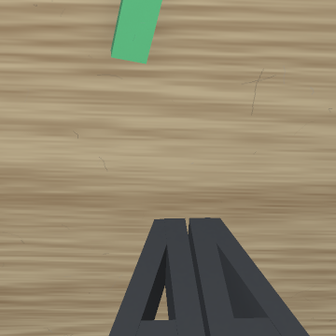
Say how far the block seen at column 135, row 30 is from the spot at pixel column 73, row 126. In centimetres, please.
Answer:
7.5
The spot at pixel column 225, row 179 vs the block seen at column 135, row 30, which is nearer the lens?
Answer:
block seen at column 135, row 30
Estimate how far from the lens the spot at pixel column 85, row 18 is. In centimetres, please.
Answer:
27.0
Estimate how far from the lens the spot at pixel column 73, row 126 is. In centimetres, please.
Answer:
30.7
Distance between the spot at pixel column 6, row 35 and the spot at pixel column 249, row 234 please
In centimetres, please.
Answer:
22.0
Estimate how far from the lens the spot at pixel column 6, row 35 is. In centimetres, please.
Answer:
26.9
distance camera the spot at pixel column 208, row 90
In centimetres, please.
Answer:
30.3
